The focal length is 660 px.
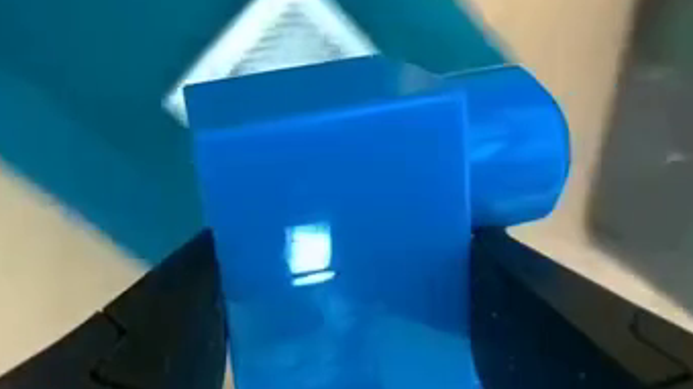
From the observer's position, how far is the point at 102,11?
0.221 m

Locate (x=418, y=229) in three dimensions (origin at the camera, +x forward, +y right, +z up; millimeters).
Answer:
(96, 10, -5)

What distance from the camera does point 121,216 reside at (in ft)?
0.732

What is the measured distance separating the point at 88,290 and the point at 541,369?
0.218 metres

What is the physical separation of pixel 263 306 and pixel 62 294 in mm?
189

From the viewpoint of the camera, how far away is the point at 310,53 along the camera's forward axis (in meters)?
0.222

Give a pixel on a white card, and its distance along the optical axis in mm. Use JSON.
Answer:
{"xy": [276, 27], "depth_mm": 216}

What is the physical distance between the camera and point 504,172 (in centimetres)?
10.1

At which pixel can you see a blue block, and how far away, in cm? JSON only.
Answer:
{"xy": [335, 259], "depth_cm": 9.5}

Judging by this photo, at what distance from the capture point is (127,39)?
0.227 m

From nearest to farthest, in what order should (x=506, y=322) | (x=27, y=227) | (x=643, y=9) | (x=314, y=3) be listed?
(x=506, y=322) < (x=314, y=3) < (x=27, y=227) < (x=643, y=9)

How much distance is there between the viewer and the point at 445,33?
260 millimetres

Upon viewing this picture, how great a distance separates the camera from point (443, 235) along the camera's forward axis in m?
0.097

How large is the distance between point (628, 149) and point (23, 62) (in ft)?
0.833

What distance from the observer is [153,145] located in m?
0.243

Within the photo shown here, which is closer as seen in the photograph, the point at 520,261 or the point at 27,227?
the point at 520,261

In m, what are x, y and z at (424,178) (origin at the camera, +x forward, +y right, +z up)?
(0.093, 0.011, 0.002)

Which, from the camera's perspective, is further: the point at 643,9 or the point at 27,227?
the point at 643,9

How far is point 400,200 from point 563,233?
27.1 centimetres
